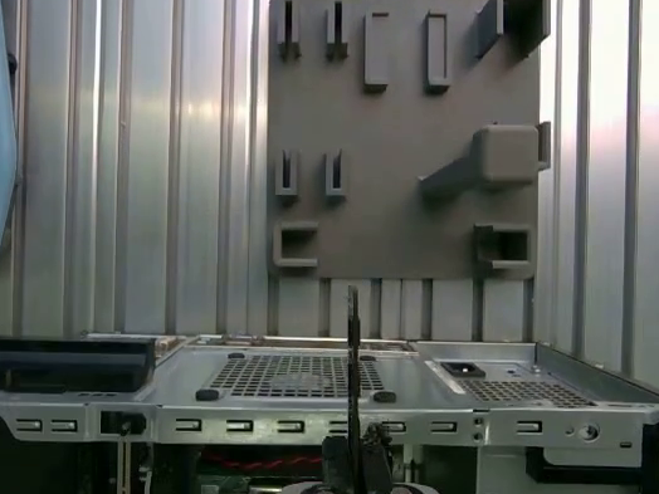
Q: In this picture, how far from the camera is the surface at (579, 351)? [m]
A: It's roughly 0.388 metres from the lens.
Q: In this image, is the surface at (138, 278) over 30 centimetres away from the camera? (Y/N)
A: Y
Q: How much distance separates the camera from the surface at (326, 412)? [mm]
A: 213 millimetres.
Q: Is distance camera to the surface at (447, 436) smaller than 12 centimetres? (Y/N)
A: N
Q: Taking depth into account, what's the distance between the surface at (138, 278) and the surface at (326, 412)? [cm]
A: That's roughly 22.5 centimetres.
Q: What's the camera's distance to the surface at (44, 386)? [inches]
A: Roughly 9.0 inches from the viewpoint.
